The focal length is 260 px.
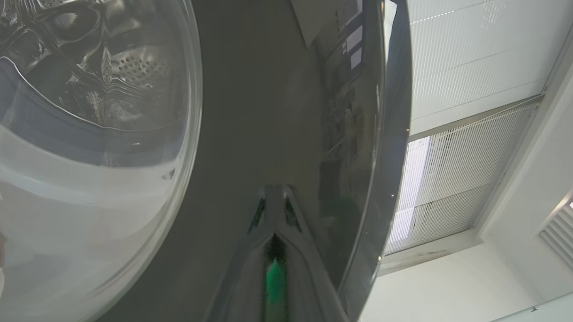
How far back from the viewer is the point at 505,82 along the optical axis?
5.409ft

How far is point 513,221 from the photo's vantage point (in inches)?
87.99

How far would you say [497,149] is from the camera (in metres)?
1.96

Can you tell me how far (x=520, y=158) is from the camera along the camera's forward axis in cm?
203.2

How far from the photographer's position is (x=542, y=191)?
1.98 m

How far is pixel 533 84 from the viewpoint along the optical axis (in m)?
1.71

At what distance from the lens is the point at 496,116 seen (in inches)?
70.04

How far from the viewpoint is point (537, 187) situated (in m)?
2.00

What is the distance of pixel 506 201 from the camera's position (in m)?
2.25
